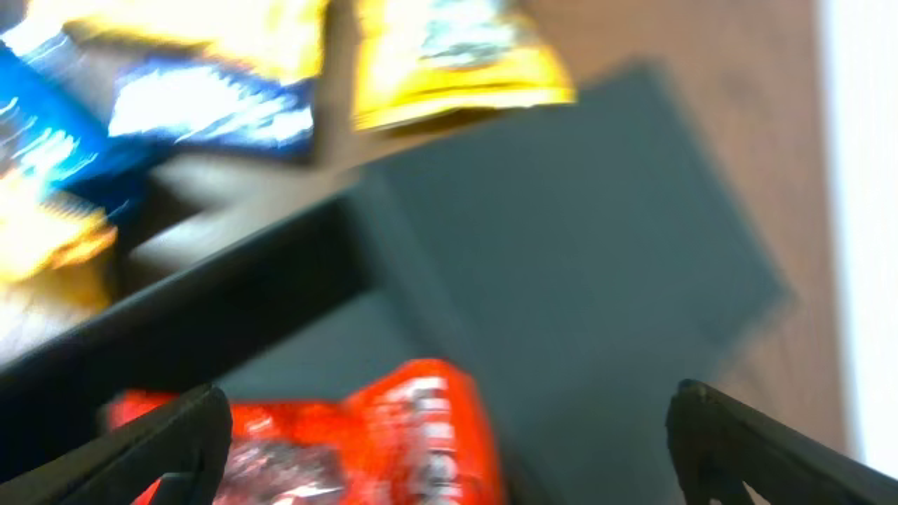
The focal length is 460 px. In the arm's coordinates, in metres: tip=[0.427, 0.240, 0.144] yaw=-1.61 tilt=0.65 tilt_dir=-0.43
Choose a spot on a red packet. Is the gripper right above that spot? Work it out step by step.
Red packet: at (380, 438)
Where the gripper would land: (364, 362)
Gap right in the picture ≈ 0.003 m
Gap up in the picture ≈ -0.028 m
Picture right, in the arm's axes = (cos(yaw), sin(yaw)) = (cos(-1.61), sin(-1.61)) = (-0.039, -0.999)
Picture up, in the arm's axes = (-sin(yaw), cos(yaw)) = (0.999, -0.039)
Move = gap right · picture right + gap up · picture up = 0.003 · (-0.039, -0.999) + (-0.028) · (0.999, -0.039) = (-0.028, -0.002) m
New position = tip + move = (0.427, 0.240) + (-0.028, -0.002) = (0.399, 0.238) m
Distance to move = √((-0.028)² + (-0.002)²) = 0.028 m
Lined up (within 0.02 m)? 0.028 ≥ 0.02, so no
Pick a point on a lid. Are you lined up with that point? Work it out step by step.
Lid: at (597, 232)
Where the gripper would land: (364, 362)
Gap right in the picture ≈ 0.139 m
Gap up in the picture ≈ 0.078 m
Picture right, in the arm's axes = (cos(yaw), sin(yaw)) = (cos(-1.61), sin(-1.61)) = (-0.039, -0.999)
Picture up, in the arm's axes = (-sin(yaw), cos(yaw)) = (0.999, -0.039)
Move = gap right · picture right + gap up · picture up = 0.139 · (-0.039, -0.999) + 0.078 · (0.999, -0.039) = (0.073, -0.142) m
New position = tip + move = (0.427, 0.240) + (0.073, -0.142) = (0.500, 0.098) m
Distance to move = √(0.073² + (-0.142)²) = 0.160 m
Lined up (within 0.02 m)? 0.160 ≥ 0.02, so no
